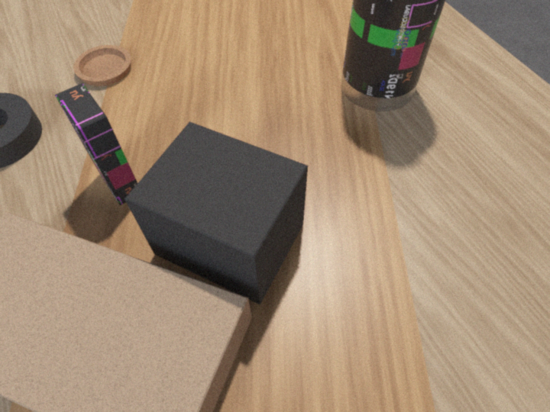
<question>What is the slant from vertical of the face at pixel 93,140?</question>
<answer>Around 0 degrees</answer>
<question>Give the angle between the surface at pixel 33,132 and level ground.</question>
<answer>Around 90 degrees</answer>
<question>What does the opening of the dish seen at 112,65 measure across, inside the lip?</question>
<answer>Around 0.042 metres</answer>
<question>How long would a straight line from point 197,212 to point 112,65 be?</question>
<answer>Around 0.245 metres</answer>
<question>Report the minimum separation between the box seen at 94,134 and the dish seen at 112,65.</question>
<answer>Around 0.094 metres</answer>
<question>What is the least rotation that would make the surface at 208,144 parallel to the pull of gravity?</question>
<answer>Around 90 degrees</answer>
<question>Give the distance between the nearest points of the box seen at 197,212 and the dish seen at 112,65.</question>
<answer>Around 0.146 metres</answer>
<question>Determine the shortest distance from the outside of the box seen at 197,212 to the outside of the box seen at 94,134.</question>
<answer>Around 0.038 metres</answer>
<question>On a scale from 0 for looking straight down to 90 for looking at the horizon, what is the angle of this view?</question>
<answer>Around 34 degrees</answer>
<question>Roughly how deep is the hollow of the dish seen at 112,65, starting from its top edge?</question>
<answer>Around 0.006 metres</answer>
